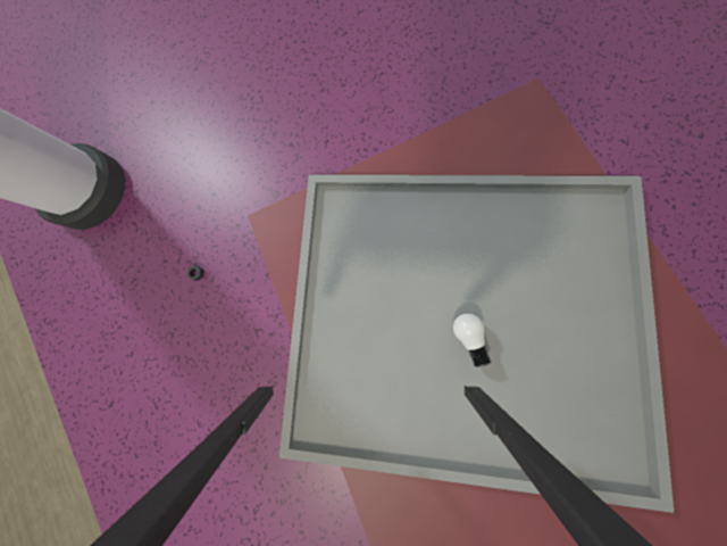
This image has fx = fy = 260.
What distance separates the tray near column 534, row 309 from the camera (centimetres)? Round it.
About 22 centimetres
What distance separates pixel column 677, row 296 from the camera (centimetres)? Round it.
About 21 centimetres
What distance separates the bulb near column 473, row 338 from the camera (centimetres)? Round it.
About 20 centimetres
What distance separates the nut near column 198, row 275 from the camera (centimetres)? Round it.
About 25 centimetres
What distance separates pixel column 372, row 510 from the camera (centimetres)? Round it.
About 21 centimetres
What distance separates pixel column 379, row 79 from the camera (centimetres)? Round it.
About 27 centimetres
